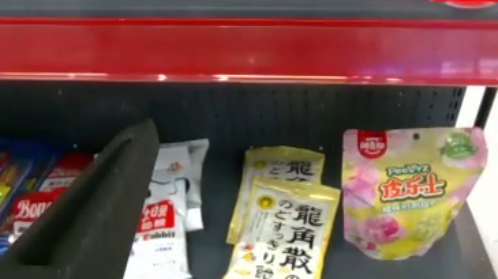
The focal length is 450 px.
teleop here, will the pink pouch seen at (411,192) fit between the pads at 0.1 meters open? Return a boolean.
false
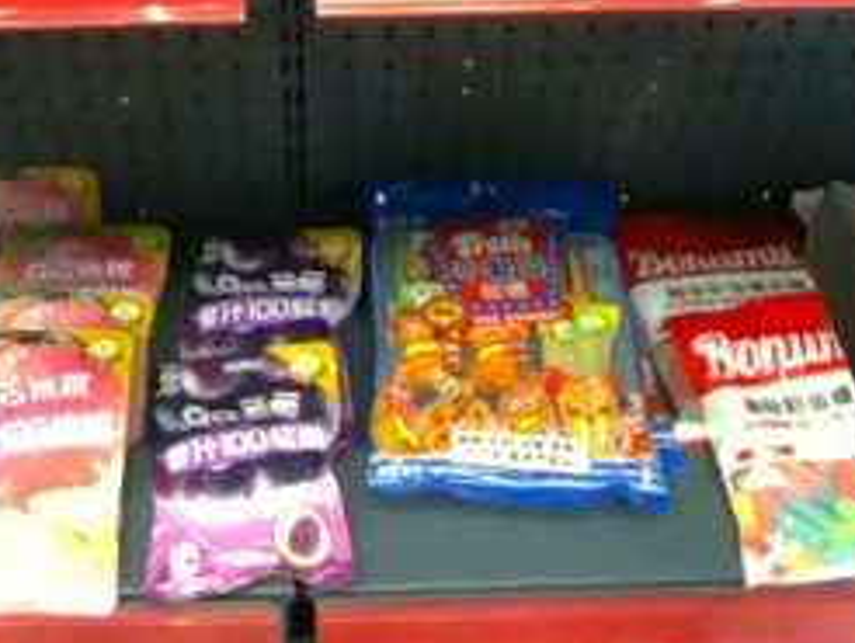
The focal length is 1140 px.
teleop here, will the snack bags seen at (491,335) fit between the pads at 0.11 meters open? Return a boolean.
false
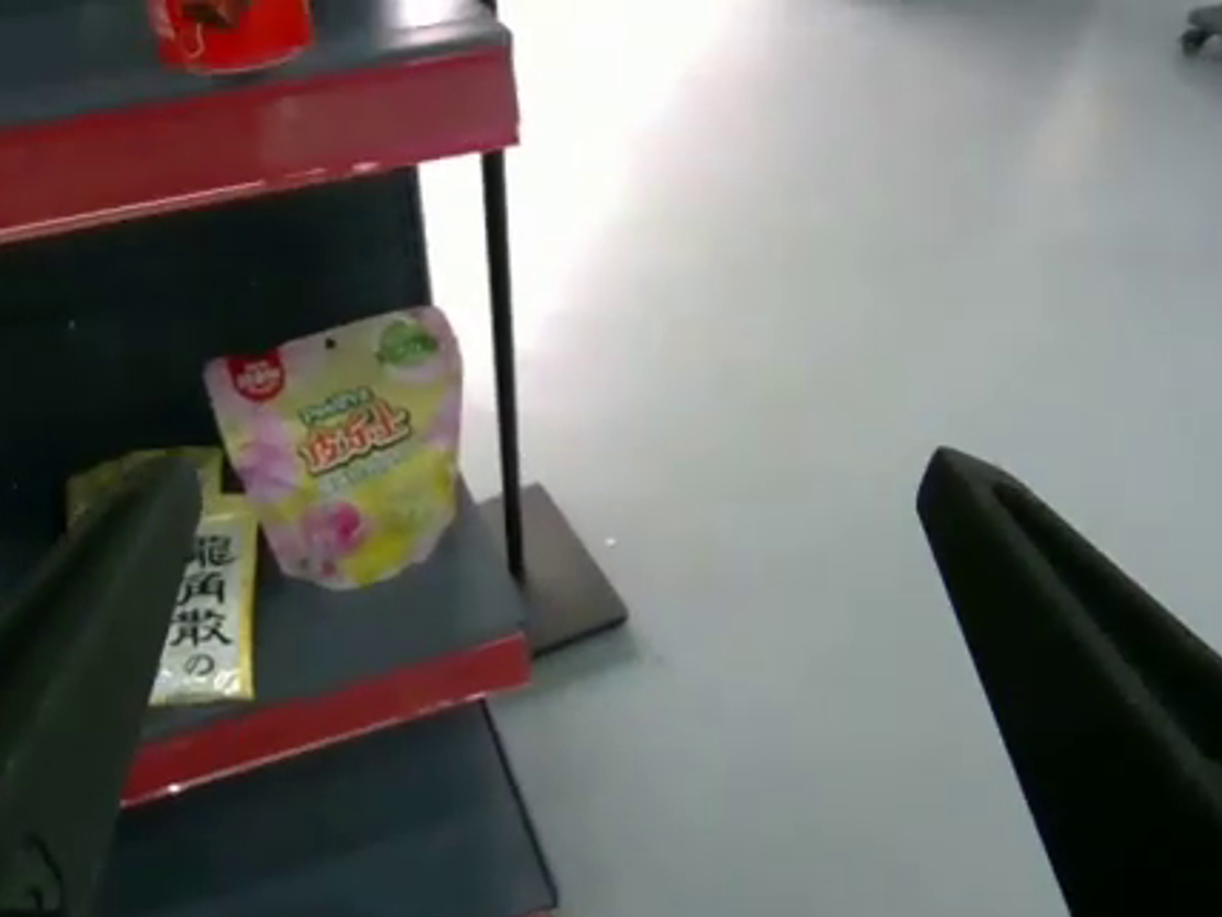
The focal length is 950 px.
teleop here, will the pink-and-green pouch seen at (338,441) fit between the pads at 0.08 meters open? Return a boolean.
false
